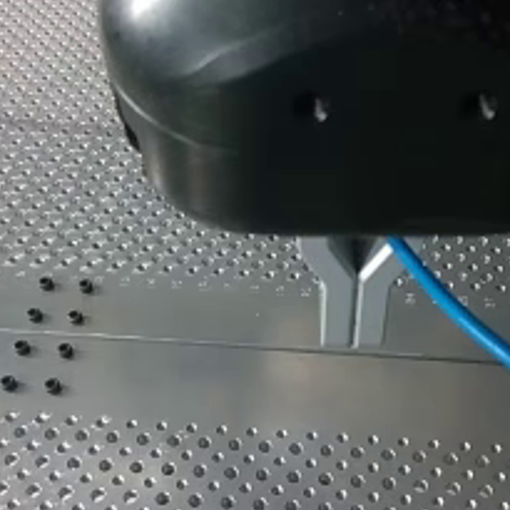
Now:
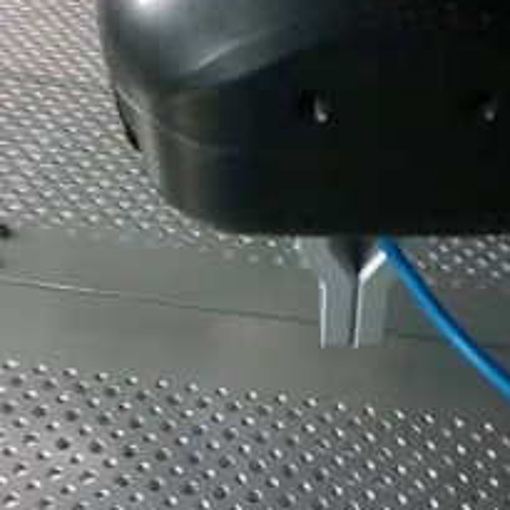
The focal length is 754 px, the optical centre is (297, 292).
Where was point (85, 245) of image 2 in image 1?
[165, 294]
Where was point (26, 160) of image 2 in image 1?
[101, 213]
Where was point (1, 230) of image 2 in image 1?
[84, 286]
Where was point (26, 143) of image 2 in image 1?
[100, 196]
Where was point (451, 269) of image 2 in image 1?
out of view
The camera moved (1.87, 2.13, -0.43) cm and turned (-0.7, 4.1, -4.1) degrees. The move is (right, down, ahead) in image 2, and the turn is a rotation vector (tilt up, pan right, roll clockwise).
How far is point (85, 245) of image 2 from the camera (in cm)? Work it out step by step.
In image 1: (165, 294)
Lens distortion: small
With the camera's turn undone = (165, 294) rotated by (0.7, -4.1, 4.1) degrees = (109, 273)
Shift in y = 273 − 245 = 28 px
Pixels from centre = 273 − 292 = -19 px
Depth = (focal length × move down − pixels from centre × move ahead) ÷ shift = (754 × 2.13 − (-19) × (-0.43)) ÷ 28 = (1606.02 − 8.17) ÷ 28 = 1597.85 ÷ 28 = 57.1 cm
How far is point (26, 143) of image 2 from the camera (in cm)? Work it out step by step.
In image 1: (100, 196)
Lens distortion: small
With the camera's turn undone = (100, 196) rotated by (0.7, -4.1, 4.1) degrees = (49, 168)
Shift in y = 168 − 143 = 25 px
Pixels from centre = 168 − 292 = -124 px
Depth = (focal length × move down − pixels from centre × move ahead) ÷ shift = (754 × 2.13 − (-124) × (-0.43)) ÷ 25 = (1606.02 − 53.32) ÷ 25 = 1552.7 ÷ 25 = 62.1 cm
